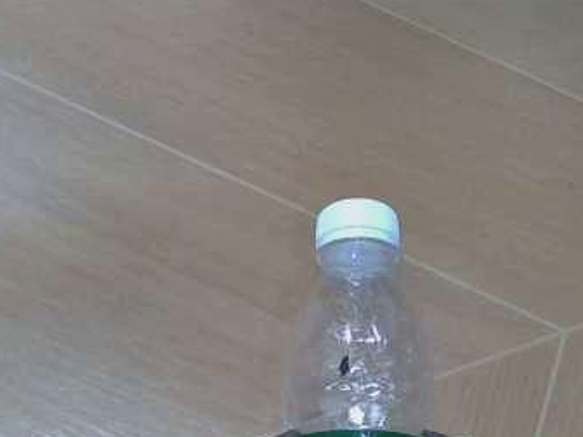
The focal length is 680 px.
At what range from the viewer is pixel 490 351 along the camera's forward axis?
0.935ft

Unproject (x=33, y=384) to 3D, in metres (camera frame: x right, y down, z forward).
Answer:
(-0.096, 0.062, 0.253)

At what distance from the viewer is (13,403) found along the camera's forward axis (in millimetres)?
249

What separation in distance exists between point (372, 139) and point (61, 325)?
16.7 centimetres

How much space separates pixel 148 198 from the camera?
30.2cm

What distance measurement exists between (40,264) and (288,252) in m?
0.102

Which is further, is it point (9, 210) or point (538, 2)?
point (538, 2)

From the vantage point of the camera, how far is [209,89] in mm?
338

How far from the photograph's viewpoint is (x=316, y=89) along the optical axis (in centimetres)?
34.7

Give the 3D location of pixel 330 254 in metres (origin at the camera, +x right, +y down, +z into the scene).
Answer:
(0.014, 0.013, 0.250)

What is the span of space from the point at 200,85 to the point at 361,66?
84 millimetres

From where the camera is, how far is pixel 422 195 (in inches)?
12.74

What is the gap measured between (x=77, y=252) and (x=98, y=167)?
0.043 m

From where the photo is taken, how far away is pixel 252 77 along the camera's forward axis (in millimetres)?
345

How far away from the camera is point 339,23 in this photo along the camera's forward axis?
1.225ft

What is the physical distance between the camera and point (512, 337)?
290 millimetres

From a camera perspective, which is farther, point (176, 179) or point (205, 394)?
point (176, 179)

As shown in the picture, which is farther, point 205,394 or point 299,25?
point 299,25

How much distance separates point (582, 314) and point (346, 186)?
0.124 m

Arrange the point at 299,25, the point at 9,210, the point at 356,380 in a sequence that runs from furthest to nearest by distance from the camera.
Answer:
1. the point at 299,25
2. the point at 9,210
3. the point at 356,380

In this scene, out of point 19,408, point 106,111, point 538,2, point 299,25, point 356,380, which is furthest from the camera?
point 538,2

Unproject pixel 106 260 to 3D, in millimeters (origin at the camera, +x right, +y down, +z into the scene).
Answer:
(-76, 18, 284)

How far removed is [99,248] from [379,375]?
0.137 metres
